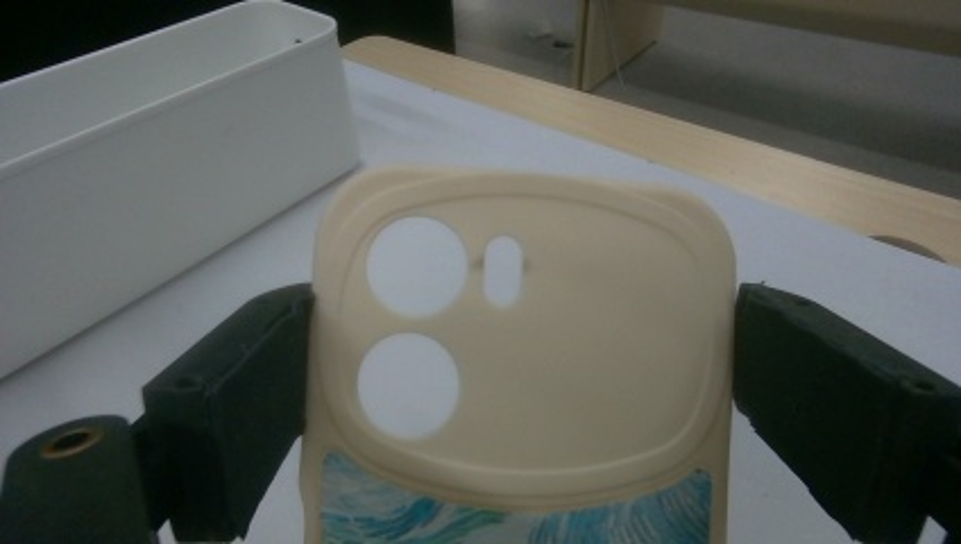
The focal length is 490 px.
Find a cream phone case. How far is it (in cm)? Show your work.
Location: (517, 388)
Edge pixels: (312, 352), (729, 366)
Apparent size = √((729 - 312)² + (366 - 352)²) = 417 px
Actual size ≈ 7.0 cm
Depth = focal length · actual size / apparent size = 490 · 7.0 / 417 = 8.2 cm
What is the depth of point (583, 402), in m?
0.081
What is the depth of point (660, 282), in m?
0.081
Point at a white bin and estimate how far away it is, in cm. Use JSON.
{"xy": [182, 130], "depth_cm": 24.2}
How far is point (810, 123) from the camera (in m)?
1.529
